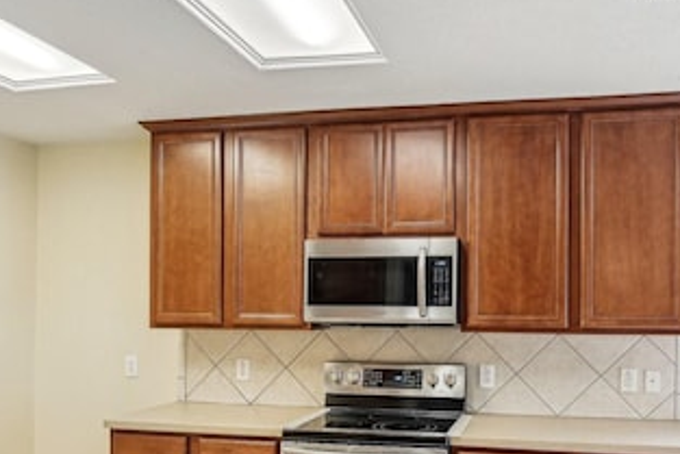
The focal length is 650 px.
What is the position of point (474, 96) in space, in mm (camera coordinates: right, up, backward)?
(627, 583, -3021)

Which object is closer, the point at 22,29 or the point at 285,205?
the point at 22,29

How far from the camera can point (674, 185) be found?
9.24ft

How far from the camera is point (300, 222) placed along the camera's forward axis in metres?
3.35

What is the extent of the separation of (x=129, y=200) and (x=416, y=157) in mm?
1833

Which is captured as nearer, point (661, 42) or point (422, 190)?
point (661, 42)

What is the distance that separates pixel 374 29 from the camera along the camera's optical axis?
2367 mm

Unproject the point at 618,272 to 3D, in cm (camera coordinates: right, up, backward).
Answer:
(128, -21, -285)

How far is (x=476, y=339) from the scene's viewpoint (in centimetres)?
327

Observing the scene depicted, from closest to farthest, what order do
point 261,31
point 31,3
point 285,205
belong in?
point 31,3
point 261,31
point 285,205

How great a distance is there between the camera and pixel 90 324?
4.09m

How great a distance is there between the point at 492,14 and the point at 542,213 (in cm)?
110

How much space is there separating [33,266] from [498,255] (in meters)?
2.86

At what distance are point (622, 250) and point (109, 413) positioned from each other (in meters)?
3.06

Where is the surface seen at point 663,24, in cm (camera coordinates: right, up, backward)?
(110, 68, -219)

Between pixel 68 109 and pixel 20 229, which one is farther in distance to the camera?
pixel 20 229

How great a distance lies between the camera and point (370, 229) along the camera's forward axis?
323 centimetres

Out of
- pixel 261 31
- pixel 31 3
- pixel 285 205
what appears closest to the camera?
pixel 31 3

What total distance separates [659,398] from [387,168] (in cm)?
176

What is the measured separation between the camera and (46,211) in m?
4.27

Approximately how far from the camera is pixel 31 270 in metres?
4.21

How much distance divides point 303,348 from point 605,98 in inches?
78.0

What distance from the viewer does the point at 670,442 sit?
249 cm
